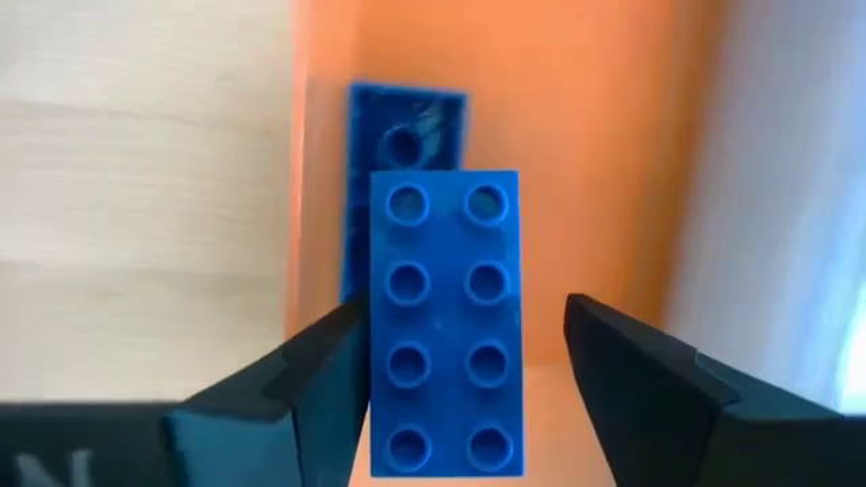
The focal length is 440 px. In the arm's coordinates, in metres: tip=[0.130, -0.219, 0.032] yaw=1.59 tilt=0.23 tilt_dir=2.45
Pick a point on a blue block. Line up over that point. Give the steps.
Blue block: at (445, 322)
Where the gripper would land: (473, 317)
Error right in the image ≈ -0.011 m
Error up in the image ≈ 0.006 m
Image right, in the arm's axes = (cos(yaw), sin(yaw)) = (cos(1.59), sin(1.59)) = (-0.019, 1.000)
Image up, in the arm's axes = (-sin(yaw), cos(yaw)) = (-1.000, -0.019)
Move = error right · image right + error up · image up = -0.011 · (-0.019, 1.000) + 0.006 · (-1.000, -0.019) = (-0.006, -0.011) m
Target = tip + move = (0.130, -0.219) + (-0.006, -0.011) = (0.124, -0.230) m
Distance to move = √((-0.006)² + (-0.011)²) = 0.013 m
Lined up before the move (within 0.02 m)? 0.013 < 0.02, so yes
